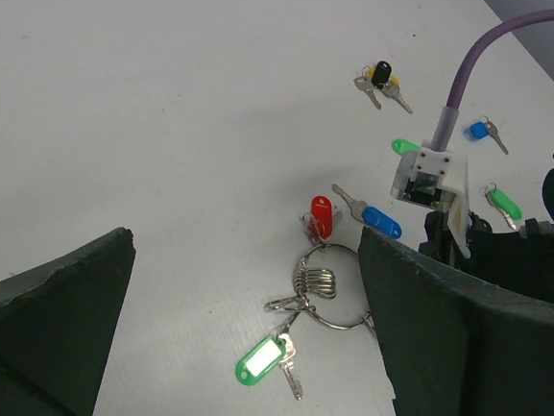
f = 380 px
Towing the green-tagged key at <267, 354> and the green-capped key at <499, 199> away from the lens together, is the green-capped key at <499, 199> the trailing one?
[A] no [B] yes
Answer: [A]
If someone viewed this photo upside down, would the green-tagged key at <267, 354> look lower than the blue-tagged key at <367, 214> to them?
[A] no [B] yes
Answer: [A]
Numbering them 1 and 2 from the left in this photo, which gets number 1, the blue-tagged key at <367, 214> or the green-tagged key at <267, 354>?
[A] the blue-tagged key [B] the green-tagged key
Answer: [B]
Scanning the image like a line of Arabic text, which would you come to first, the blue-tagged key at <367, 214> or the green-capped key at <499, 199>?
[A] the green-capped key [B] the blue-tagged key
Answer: [A]
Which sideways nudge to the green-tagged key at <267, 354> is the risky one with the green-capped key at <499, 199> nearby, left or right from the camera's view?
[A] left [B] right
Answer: [B]
